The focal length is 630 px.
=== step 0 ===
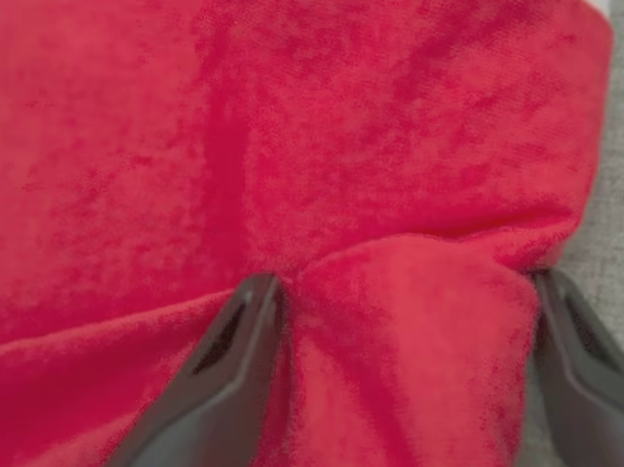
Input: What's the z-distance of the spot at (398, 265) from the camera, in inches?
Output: 3.5
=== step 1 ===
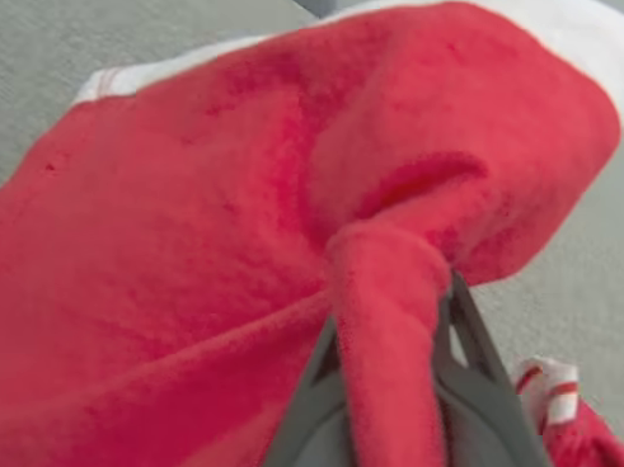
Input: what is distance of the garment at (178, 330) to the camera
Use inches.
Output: 4.7
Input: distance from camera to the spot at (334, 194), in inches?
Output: 4.2
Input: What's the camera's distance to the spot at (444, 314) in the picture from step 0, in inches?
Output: 3.3
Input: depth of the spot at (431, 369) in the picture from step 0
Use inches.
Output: 3.1
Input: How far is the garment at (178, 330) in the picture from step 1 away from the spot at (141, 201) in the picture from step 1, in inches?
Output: 1.2
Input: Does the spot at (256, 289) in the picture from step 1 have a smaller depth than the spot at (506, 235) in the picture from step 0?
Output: Nope.
